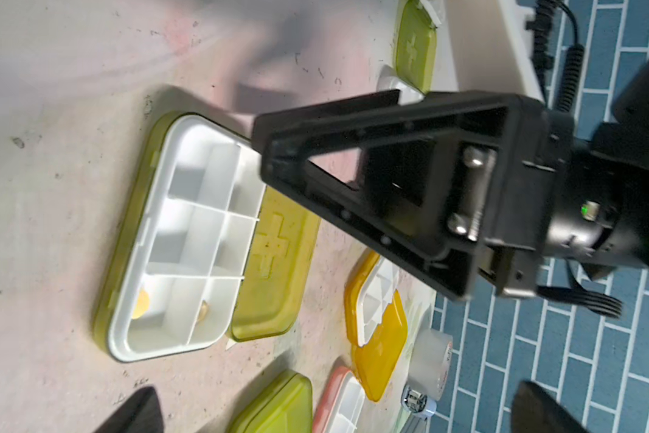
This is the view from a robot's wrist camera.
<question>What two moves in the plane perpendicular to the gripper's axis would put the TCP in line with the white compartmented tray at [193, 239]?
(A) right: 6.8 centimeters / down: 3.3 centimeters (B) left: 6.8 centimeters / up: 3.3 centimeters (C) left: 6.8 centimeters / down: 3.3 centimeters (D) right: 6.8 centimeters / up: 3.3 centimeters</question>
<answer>(C) left: 6.8 centimeters / down: 3.3 centimeters</answer>
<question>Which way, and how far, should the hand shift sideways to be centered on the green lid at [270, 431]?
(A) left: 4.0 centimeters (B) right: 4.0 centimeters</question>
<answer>(A) left: 4.0 centimeters</answer>
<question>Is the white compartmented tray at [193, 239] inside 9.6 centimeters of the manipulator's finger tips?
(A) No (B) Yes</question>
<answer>(A) No</answer>
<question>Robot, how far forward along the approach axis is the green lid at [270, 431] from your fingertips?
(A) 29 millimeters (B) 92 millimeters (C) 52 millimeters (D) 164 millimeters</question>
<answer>(B) 92 millimeters</answer>
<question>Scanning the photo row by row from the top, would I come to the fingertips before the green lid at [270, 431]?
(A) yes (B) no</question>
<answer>(A) yes</answer>
